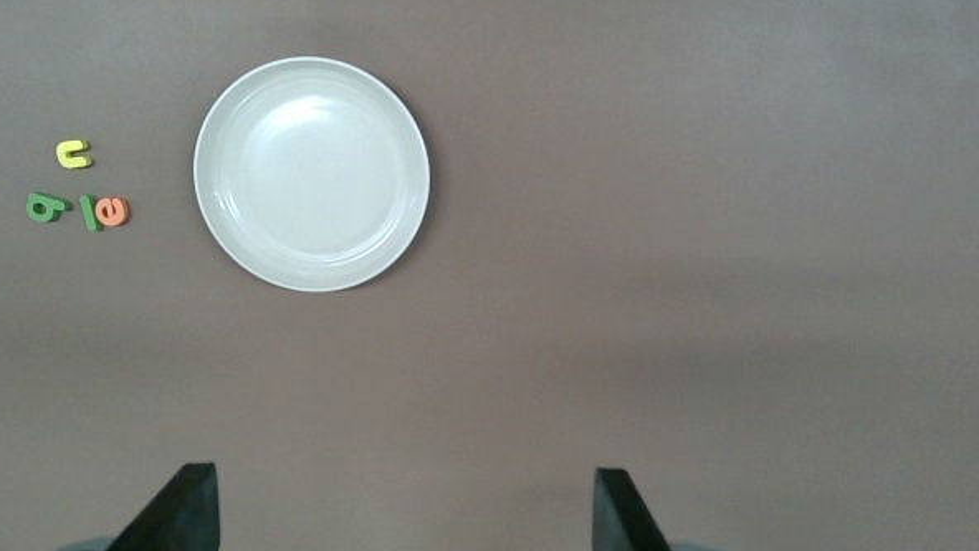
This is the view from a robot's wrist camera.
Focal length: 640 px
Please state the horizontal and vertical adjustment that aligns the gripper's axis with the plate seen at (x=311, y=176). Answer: left: 110mm and up: 77mm
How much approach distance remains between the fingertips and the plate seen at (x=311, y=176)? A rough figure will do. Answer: around 410mm
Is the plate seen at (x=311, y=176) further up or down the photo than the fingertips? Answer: up
